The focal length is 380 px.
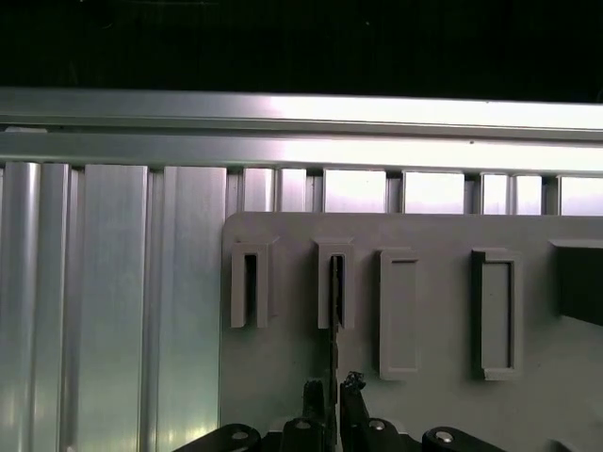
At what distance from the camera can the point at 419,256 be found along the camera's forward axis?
0.585ft

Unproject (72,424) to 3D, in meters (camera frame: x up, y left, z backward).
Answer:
(-0.095, 0.112, -0.181)

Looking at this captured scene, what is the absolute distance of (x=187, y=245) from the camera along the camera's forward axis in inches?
7.13

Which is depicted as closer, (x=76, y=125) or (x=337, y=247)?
(x=337, y=247)

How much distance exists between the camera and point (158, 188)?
182 millimetres

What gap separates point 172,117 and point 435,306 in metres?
0.156

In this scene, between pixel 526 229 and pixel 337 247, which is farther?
pixel 526 229

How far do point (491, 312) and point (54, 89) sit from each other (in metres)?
0.233

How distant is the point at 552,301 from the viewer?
7.07 inches

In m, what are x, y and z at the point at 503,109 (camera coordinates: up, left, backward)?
(0.061, -0.102, -0.185)

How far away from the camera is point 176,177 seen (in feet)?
0.595

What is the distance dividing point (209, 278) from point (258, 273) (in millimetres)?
38

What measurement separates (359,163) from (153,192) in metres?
0.102

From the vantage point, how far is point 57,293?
18.0 cm

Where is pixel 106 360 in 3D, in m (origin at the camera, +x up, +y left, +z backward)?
(-0.063, 0.094, -0.181)

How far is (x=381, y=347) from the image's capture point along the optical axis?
168 mm

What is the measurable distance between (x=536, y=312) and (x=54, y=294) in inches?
9.26

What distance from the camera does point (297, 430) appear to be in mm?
102

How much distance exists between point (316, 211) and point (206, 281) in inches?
2.48

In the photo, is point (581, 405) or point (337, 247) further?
point (581, 405)

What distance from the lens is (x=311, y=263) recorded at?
17.8 centimetres
